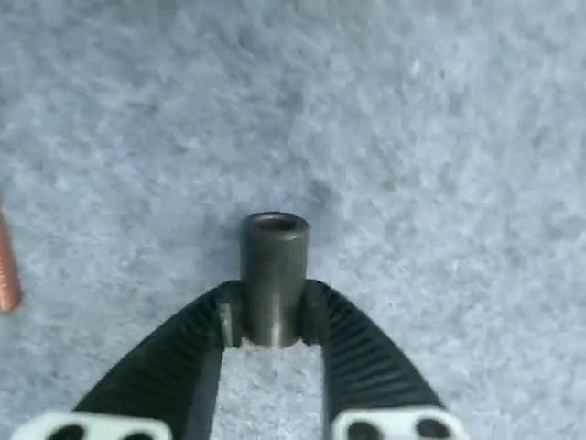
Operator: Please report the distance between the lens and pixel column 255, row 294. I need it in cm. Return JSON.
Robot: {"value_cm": 11.0}
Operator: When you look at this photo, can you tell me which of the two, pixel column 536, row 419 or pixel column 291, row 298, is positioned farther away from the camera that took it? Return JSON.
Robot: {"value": "pixel column 536, row 419"}
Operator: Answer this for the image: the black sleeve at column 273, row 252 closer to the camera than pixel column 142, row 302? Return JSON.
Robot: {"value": true}
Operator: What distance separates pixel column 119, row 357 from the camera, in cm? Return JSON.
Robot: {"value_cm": 13.5}
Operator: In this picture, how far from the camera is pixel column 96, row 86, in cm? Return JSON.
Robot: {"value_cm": 10.6}
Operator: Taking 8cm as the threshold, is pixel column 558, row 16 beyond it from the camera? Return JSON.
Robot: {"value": true}
